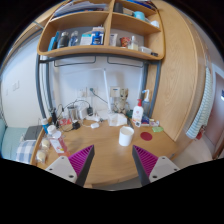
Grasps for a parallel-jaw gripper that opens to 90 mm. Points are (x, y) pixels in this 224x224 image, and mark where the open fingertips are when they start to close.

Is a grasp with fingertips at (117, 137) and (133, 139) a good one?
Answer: Yes

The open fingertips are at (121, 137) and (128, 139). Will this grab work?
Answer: No

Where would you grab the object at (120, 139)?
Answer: [[117, 137], [132, 140]]

